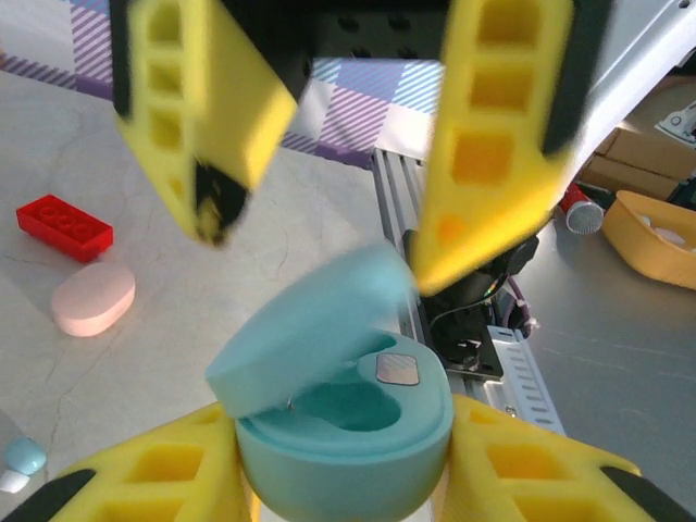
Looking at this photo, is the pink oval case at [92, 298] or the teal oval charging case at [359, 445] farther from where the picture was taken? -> The more distant is the pink oval case.
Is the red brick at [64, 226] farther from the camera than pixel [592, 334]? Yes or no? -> no
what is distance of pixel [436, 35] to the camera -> Depth: 12.4 centimetres.
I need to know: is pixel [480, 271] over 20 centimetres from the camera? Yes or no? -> yes
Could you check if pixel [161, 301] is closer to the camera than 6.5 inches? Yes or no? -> no
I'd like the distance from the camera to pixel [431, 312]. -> 42.1 centimetres, roughly.
